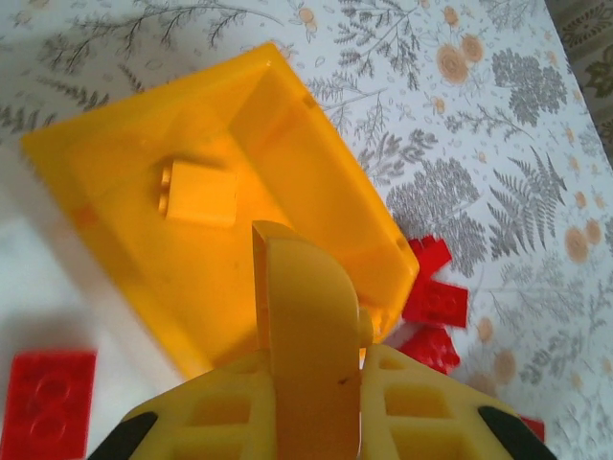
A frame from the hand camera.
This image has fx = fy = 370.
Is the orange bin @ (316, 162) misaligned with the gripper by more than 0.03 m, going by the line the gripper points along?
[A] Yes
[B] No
[B]

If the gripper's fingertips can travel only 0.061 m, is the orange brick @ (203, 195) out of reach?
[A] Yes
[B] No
[A]

